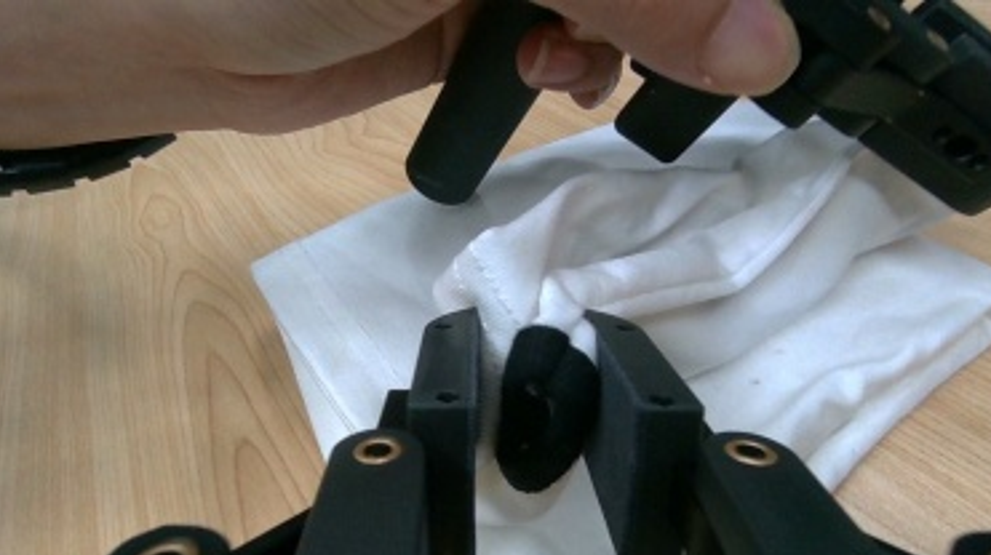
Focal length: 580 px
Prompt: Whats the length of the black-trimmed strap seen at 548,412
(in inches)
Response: Approx. 1 inch

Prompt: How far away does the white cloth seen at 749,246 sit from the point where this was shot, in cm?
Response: Approx. 15 centimeters

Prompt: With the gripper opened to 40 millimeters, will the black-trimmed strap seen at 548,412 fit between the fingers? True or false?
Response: True

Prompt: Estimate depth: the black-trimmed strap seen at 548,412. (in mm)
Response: Approx. 89 millimeters

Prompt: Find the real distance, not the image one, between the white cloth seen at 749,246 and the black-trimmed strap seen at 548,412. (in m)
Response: Approx. 0.09 meters

